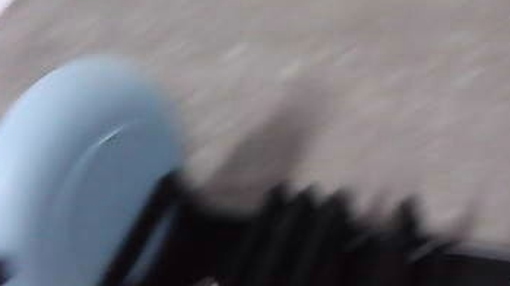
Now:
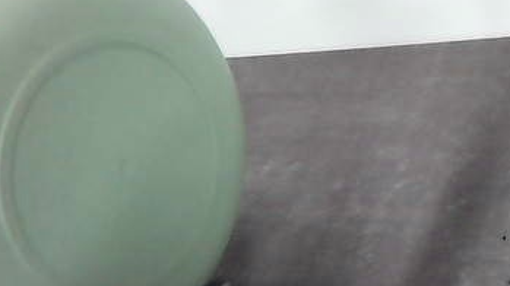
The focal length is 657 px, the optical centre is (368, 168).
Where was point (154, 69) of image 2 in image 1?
moved
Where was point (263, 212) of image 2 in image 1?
[313, 104]
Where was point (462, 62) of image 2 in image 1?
out of view
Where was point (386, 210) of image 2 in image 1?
[456, 104]
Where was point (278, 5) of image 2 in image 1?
out of view
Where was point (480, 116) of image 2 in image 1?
out of view
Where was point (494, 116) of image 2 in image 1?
out of view
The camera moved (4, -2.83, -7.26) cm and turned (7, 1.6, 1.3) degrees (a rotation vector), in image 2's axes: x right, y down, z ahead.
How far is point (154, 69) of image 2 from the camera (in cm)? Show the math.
Same point in image 1: it moved, so can't triangulate
Depth ≈ 28.1 cm
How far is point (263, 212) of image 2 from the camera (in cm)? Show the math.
Same point in image 1: (313, 104)
Lens distortion: small
Corrected for the turn = (313, 104) rotated by (-7, -1.6, -1.3) degrees = (294, 186)
Disparity in x = 294 − 263 = 31 px
Pixels from centre = 294 − 368 = -74 px
Depth = (focal length × move right − pixels from centre × move ahead) ÷ disparity = (657 × 4 − (-74) × (-7.26)) ÷ 31 = (2628 − 537.24) ÷ 31 = 2090.76 ÷ 31 = 67.4 cm
